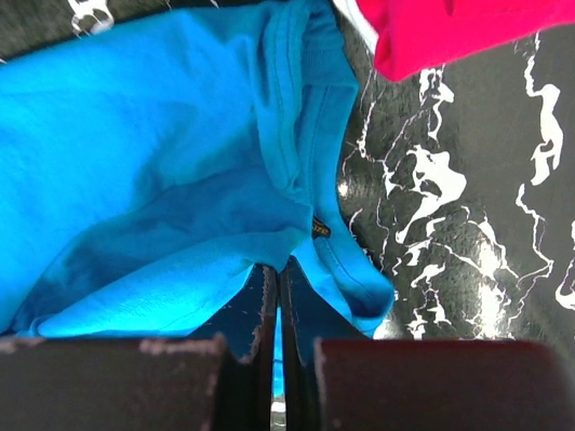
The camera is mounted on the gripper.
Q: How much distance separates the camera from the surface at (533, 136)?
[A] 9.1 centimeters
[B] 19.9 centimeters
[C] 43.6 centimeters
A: B
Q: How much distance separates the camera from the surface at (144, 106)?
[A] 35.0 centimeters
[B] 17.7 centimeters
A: B
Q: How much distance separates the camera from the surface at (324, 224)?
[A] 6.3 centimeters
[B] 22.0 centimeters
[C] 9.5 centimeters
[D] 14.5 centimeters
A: B
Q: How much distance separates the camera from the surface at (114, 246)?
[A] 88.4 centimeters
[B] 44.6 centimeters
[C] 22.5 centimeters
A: C
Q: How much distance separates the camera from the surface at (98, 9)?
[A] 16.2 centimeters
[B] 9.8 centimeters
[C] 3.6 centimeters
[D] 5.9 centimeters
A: A
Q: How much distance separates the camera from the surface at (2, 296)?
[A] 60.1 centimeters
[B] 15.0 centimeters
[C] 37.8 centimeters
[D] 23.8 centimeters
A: D
